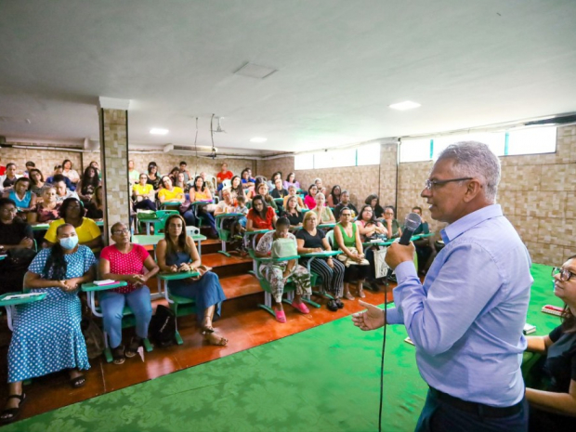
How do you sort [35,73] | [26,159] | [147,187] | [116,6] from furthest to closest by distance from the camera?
1. [26,159]
2. [147,187]
3. [35,73]
4. [116,6]

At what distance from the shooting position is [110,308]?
3.06 meters

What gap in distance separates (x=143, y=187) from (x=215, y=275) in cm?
436

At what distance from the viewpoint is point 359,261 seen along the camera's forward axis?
4951mm

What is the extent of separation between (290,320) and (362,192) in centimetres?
610

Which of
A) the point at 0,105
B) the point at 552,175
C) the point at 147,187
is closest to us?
the point at 0,105

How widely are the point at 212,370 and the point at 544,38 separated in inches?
161

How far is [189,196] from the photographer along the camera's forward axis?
268 inches

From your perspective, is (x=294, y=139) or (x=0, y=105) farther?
(x=294, y=139)

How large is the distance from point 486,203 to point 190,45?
2646mm

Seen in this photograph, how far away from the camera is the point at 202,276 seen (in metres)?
3.63

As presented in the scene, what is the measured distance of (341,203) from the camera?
27.4 feet

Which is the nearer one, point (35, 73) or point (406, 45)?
point (406, 45)

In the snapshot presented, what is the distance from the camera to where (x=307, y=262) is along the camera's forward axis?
180 inches

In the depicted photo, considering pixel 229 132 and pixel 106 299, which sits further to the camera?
pixel 229 132

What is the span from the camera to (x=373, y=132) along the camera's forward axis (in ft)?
24.3

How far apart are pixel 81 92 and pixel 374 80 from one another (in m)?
3.71

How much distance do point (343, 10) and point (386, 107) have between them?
9.95 ft

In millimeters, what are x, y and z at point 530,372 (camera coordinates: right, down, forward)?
(1691, 1092, 2241)

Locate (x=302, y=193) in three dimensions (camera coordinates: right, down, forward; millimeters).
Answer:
(458, -727, 10220)

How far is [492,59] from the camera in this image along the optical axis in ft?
10.1

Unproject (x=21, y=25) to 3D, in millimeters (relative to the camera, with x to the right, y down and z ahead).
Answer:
(-2002, -1432, 2301)

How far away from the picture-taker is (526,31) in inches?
98.8
